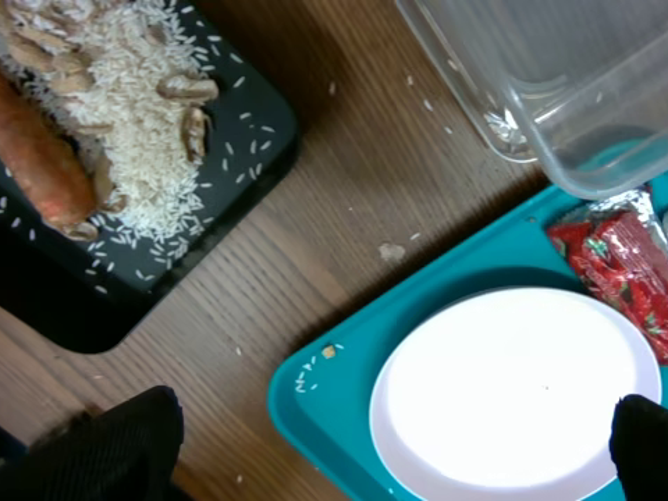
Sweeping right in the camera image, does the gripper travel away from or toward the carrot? Away from.
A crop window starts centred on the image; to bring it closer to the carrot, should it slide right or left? Left.
